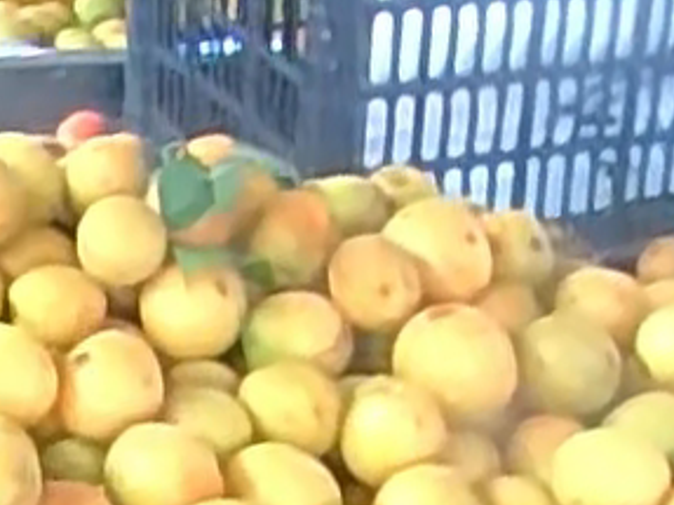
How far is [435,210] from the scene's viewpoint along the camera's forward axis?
0.79 metres

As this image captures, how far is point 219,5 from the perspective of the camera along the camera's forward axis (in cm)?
121.2

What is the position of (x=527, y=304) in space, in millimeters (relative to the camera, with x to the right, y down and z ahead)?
(90, 24, 785)

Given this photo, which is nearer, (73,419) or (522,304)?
(73,419)

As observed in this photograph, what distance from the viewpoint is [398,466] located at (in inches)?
26.85

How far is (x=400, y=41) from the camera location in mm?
994

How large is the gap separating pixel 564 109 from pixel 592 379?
36.6 centimetres

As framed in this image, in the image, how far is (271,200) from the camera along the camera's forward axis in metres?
0.76

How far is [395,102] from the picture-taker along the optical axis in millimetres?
1005

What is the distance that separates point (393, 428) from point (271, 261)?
0.10m

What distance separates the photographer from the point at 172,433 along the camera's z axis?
65.0 centimetres

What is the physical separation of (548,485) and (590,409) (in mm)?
54

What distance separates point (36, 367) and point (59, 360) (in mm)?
18

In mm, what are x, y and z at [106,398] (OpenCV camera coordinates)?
(-95, 60, 656)

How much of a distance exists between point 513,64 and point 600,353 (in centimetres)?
32.9

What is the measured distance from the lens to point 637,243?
1119mm

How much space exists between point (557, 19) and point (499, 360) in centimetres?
37.7

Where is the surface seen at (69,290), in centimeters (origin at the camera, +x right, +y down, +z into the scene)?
(-11.9, 1.7, 70.2)

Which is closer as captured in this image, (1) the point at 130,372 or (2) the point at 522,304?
(1) the point at 130,372

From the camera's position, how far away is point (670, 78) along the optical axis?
1.11m
